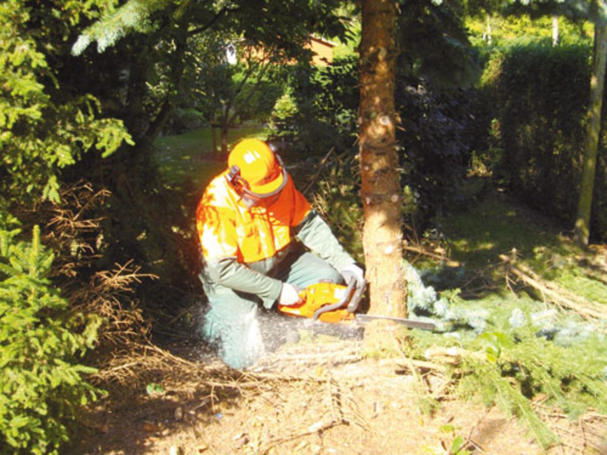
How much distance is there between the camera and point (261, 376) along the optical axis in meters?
3.64

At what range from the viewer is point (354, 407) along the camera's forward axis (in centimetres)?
335

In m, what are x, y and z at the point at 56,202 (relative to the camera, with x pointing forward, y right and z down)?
(3.45, -1.53, -0.15)

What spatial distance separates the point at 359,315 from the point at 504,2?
2325 mm

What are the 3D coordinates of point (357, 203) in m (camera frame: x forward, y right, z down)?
(5.38, 0.52, -0.23)

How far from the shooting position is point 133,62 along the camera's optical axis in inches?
166

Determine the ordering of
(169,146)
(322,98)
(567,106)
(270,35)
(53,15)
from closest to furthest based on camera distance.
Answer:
(53,15) < (270,35) < (322,98) < (567,106) < (169,146)

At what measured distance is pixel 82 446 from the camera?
2.98m

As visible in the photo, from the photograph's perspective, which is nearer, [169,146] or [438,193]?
[438,193]

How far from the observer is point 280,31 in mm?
4992

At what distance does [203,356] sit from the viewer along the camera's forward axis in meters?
4.26

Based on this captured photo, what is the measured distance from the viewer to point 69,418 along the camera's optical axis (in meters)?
2.88

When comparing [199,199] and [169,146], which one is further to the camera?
[169,146]

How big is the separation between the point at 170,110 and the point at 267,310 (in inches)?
76.6

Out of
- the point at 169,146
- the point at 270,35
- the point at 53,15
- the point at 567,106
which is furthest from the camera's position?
the point at 169,146

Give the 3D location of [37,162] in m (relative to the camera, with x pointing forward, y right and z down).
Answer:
(3.20, -1.53, -0.37)

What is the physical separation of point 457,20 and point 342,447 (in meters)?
3.38

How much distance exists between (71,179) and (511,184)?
27.5 ft

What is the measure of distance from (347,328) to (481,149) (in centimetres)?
732

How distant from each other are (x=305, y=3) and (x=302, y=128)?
51.5 inches

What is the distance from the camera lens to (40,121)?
126 inches

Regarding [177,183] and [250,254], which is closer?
[250,254]

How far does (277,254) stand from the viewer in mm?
4285
